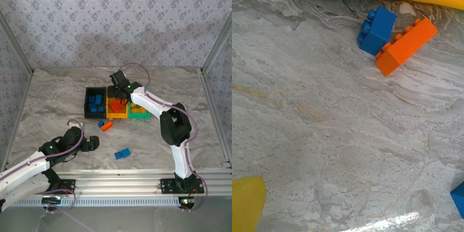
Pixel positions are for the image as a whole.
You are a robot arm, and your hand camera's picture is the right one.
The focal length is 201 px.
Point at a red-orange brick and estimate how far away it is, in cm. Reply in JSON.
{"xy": [407, 45], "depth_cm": 18.8}
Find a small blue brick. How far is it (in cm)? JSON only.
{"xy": [376, 29], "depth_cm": 18.0}
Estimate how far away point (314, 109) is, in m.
0.180
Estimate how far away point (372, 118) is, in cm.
19.7
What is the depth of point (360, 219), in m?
0.177
